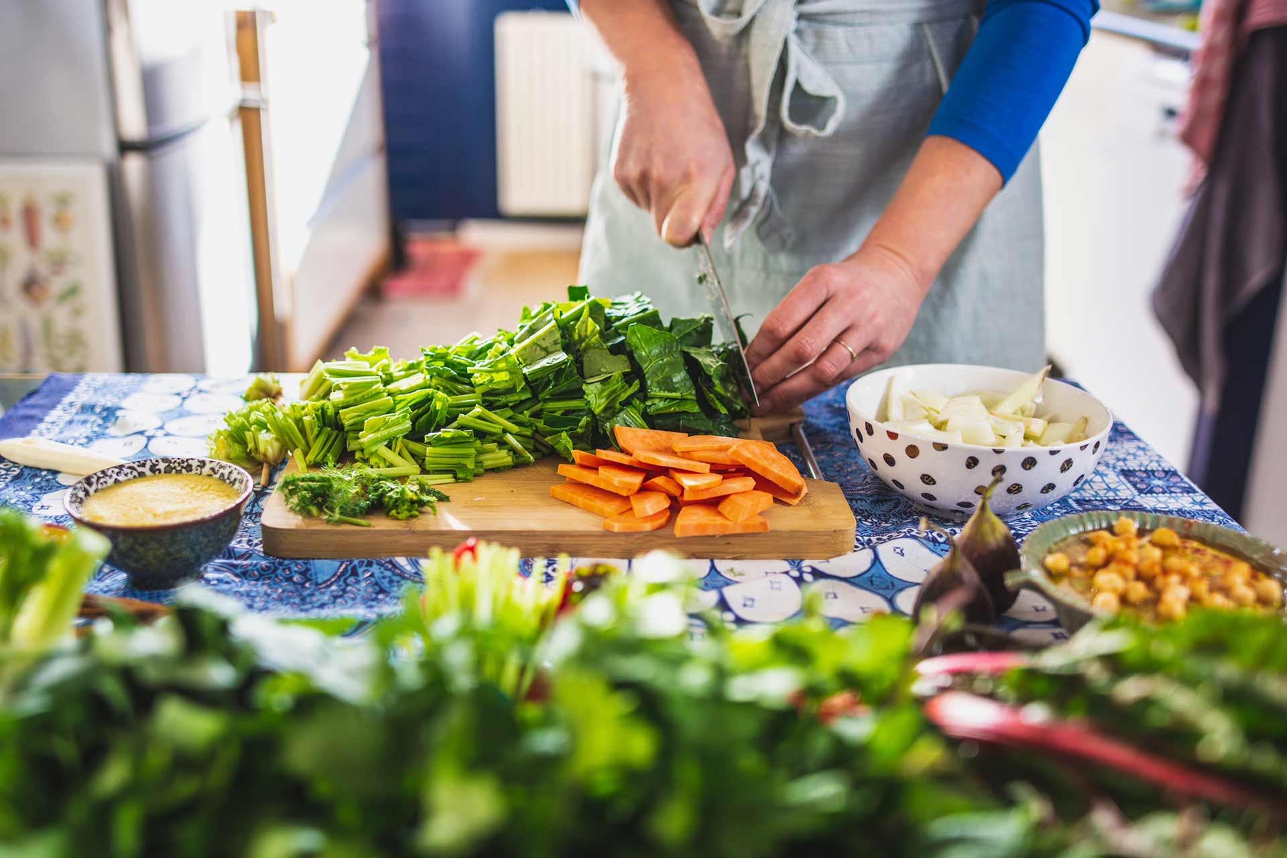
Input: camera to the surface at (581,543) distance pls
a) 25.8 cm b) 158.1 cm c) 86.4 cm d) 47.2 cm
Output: c) 86.4 cm
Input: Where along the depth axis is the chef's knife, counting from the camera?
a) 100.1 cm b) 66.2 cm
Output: a) 100.1 cm
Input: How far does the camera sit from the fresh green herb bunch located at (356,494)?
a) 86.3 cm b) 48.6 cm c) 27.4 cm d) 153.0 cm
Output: a) 86.3 cm
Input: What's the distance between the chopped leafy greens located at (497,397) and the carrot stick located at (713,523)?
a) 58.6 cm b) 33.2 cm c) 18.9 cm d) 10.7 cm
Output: c) 18.9 cm
